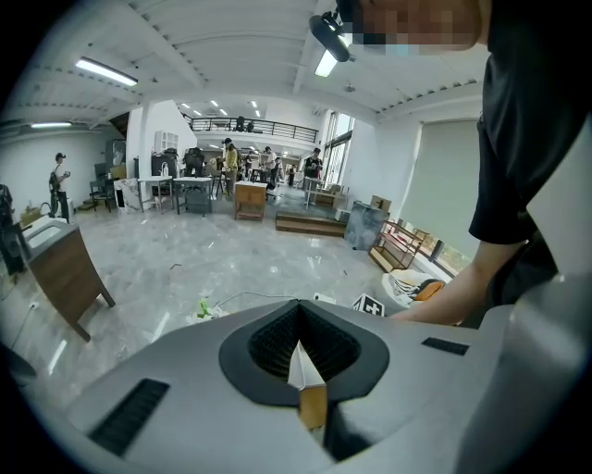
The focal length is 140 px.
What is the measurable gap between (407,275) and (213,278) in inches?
93.81

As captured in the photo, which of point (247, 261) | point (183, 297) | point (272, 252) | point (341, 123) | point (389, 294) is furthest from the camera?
point (341, 123)

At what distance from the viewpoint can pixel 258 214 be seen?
2.998m

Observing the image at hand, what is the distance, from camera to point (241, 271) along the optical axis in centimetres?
150.1

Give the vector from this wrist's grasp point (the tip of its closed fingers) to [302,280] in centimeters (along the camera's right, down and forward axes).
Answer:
(6.7, 48.8, 144.9)

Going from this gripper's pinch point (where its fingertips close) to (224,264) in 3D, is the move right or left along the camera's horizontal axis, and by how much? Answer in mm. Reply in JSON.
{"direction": "left", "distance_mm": 871}

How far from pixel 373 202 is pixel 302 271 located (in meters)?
2.249

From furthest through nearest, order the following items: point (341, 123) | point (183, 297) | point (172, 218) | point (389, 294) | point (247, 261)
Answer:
point (341, 123)
point (172, 218)
point (247, 261)
point (389, 294)
point (183, 297)

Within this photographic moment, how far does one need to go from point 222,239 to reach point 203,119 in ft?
21.342

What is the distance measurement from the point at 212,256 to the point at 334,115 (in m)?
6.446

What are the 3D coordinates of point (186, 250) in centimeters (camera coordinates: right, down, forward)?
(-148.9, 23.6, 160.4)

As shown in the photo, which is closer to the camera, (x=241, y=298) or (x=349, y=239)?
(x=241, y=298)

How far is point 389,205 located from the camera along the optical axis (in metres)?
2.352

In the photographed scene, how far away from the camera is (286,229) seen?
2.681 meters

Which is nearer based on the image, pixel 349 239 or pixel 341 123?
pixel 349 239

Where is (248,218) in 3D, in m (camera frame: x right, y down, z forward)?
(-1.078, -0.338, 3.038)

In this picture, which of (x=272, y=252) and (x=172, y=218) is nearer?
(x=272, y=252)

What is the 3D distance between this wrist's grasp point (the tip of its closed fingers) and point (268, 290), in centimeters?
135.9

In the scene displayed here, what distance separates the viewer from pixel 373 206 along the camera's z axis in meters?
2.467

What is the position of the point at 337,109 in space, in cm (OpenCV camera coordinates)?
(86.4, -261.7, 233.2)

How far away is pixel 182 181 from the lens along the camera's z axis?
232.4cm

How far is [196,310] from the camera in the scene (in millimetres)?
938

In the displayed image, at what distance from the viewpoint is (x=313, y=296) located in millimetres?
1354

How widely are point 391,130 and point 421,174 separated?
1.175 metres

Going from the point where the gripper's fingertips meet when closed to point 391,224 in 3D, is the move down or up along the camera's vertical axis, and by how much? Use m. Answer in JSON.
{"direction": "up", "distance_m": 0.201}

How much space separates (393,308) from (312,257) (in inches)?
47.92

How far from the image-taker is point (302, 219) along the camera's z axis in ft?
9.507
